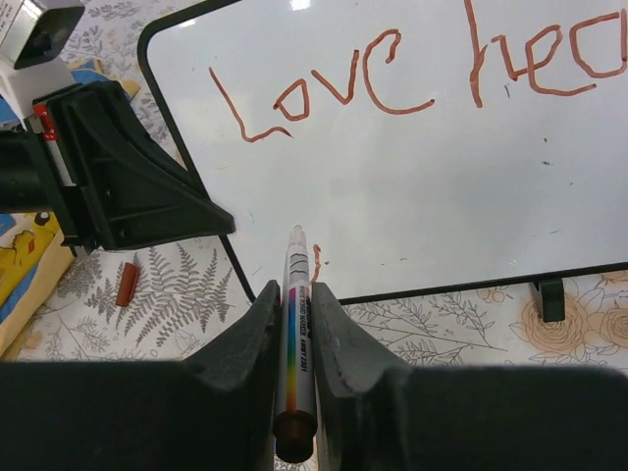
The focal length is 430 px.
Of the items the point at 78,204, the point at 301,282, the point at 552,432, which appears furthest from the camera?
the point at 78,204

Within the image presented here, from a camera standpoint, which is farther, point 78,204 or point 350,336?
point 78,204

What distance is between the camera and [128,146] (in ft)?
0.855

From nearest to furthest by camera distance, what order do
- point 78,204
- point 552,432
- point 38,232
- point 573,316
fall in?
point 552,432, point 78,204, point 573,316, point 38,232

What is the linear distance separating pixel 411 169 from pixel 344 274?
8.9cm

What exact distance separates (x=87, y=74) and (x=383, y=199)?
0.441 meters

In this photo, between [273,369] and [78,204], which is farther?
[78,204]

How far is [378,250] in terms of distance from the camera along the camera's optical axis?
28.5 centimetres

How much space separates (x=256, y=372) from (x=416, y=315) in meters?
0.263

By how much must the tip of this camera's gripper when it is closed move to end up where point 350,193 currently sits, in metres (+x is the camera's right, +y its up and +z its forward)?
(0.028, 0.046, 0.117)

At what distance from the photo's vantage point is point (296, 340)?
11.5cm

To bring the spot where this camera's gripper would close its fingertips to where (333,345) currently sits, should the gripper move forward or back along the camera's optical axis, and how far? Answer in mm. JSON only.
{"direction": "back", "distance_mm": 60}

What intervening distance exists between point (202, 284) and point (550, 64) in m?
0.303

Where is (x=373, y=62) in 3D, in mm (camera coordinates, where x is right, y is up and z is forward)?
(31, 91, 224)

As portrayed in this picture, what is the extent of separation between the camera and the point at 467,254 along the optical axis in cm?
27.6

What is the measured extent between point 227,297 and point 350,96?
0.686 feet

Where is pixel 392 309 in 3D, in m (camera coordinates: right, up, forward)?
(0.060, -0.057, 0.325)

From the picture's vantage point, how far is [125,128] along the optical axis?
266 mm

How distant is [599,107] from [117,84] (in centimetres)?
27.9

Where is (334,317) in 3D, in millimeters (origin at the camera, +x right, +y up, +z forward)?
(5, -21, 109)

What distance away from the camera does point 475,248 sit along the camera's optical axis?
0.272 meters

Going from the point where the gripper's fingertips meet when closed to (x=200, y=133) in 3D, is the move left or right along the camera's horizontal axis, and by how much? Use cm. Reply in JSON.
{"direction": "left", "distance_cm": 6.4}

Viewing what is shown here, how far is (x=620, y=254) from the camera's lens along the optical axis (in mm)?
260

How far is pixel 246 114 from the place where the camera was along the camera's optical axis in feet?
0.817

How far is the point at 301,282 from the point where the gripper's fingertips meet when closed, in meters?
0.005

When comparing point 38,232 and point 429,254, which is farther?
point 38,232

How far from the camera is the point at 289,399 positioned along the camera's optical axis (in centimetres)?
9.7
